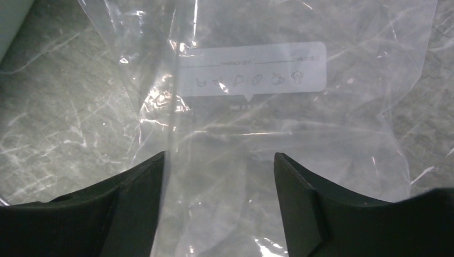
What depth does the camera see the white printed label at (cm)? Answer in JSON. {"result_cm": 18.9}
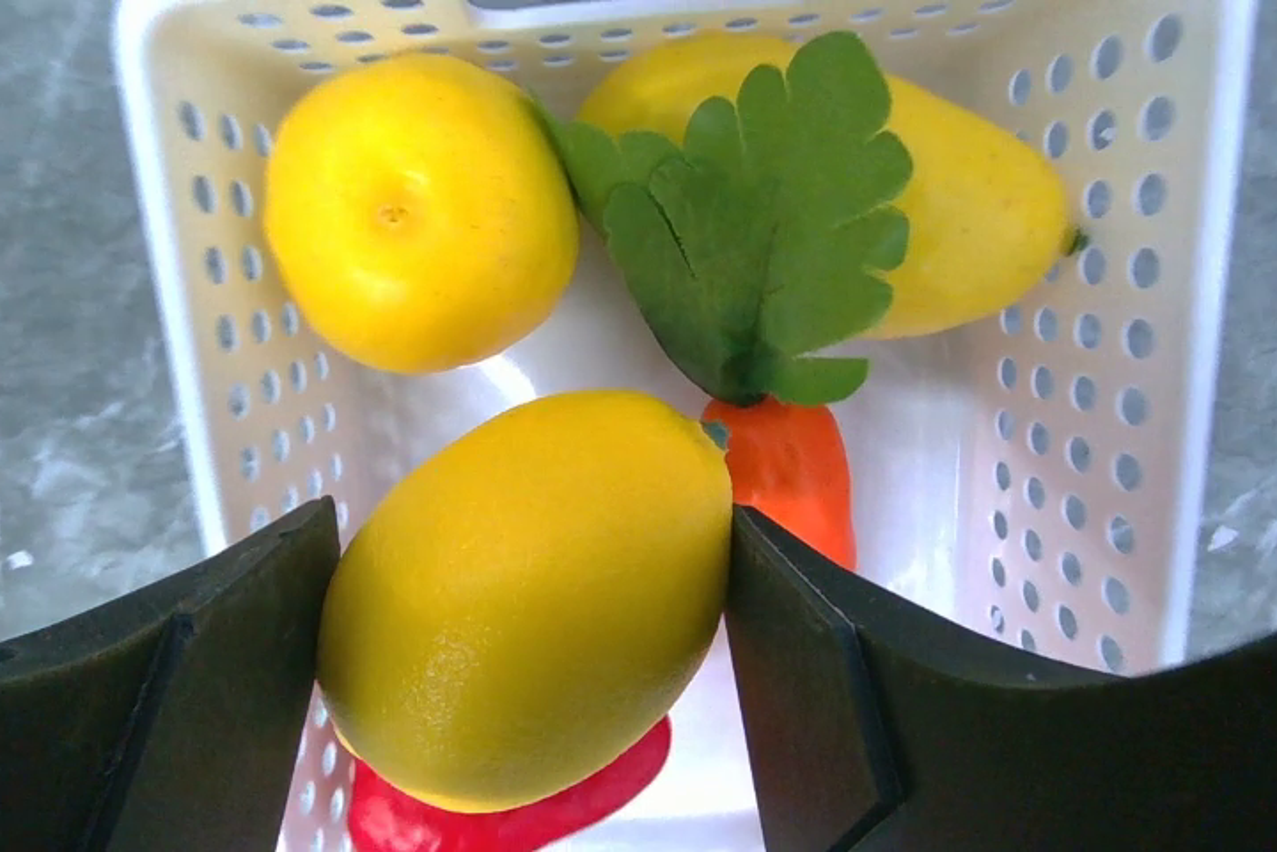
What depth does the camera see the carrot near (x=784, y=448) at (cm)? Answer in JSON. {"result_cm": 19.5}
